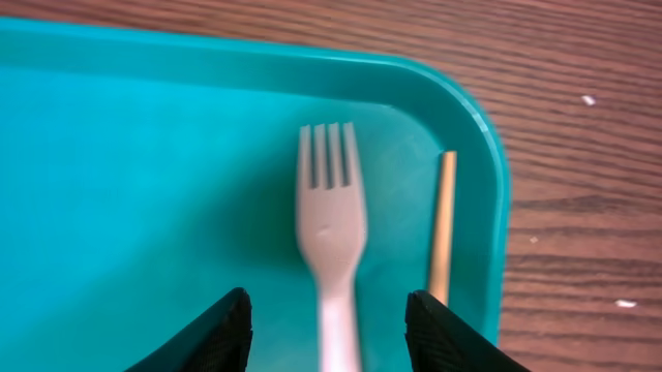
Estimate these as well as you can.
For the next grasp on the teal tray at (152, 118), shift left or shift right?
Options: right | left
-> left
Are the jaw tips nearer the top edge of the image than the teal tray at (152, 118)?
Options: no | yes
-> no
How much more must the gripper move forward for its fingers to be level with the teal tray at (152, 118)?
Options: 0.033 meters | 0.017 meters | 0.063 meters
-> 0.063 meters
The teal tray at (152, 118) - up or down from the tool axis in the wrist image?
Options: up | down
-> up
